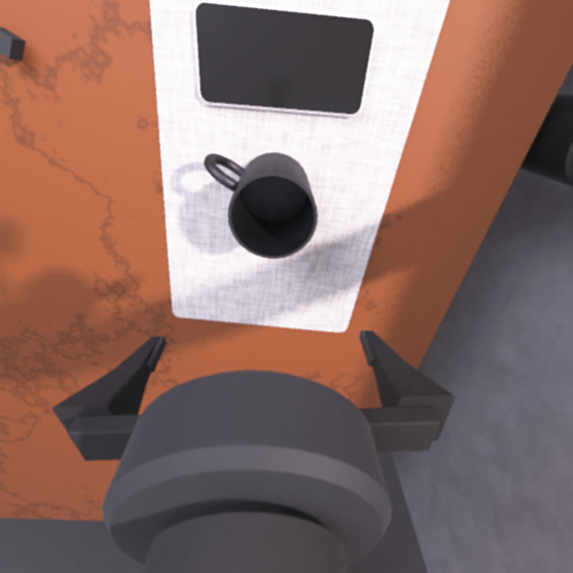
viewer distance to the mug located at (268,203): 36 cm
depth offset the surface at (170,190) relative to the surface at (270,254): 5 cm
the phone located at (281,57) distance from viewpoint: 29 cm
distance to the surface at (36,469) minus distance to the block located at (11,45): 40 cm
the surface at (164,165) depth from viewpoint: 34 cm
depth at the surface at (489,289): 70 cm
distance from camera to the surface at (457,12): 28 cm
the surface at (392,62) range from camera: 30 cm
